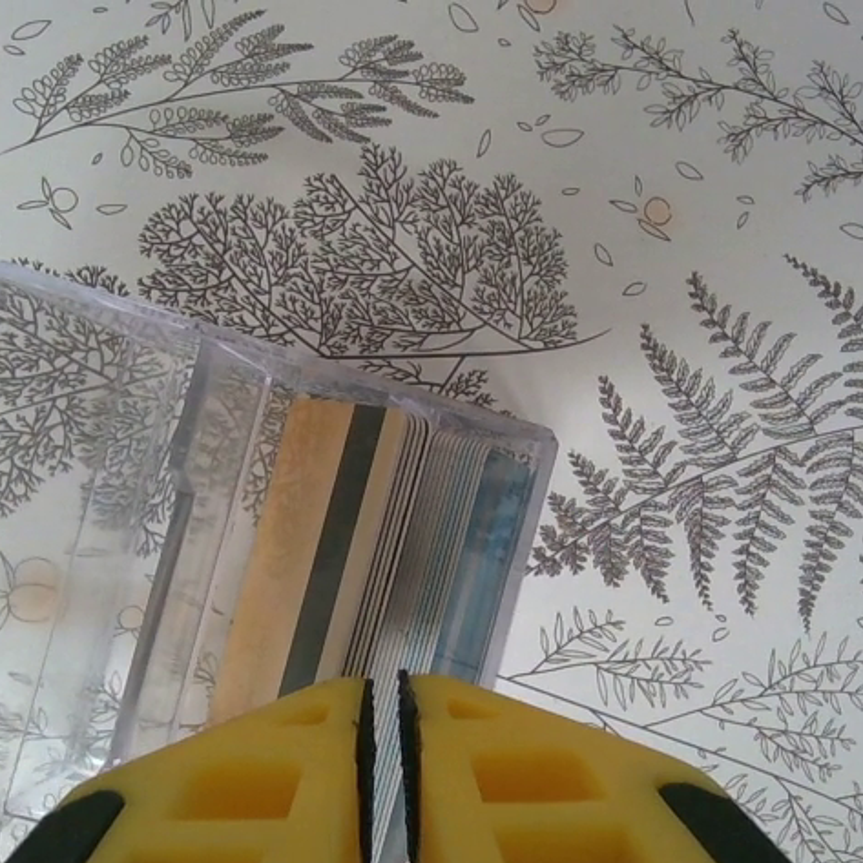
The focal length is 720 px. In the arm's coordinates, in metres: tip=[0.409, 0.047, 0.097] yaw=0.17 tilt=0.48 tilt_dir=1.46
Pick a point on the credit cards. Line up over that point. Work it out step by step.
Credit cards: pixel (411, 537)
Going straight down, the gripper lands at: (337, 593)
Gap right in the picture ~ 0.018 m
Gap up in the picture ~ 0.013 m
Picture right, in the arm's axes = (cos(yaw), sin(yaw)) = (cos(0.17), sin(0.17)) = (0.986, 0.169)
Picture up, in the arm's axes = (-sin(yaw), cos(yaw)) = (-0.169, 0.986)
Move = gap right * picture right + gap up * picture up = 0.018 * (0.986, 0.169) + 0.013 * (-0.169, 0.986) = (0.016, 0.016) m
New position = tip + move = (0.409, 0.047) + (0.016, 0.016) = (0.425, 0.063) m
Distance to move = sqrt(0.016**2 + 0.016**2) = 0.023 m
Lined up to begin with (within 0.02 m)? 0.023 >= 0.02, so no
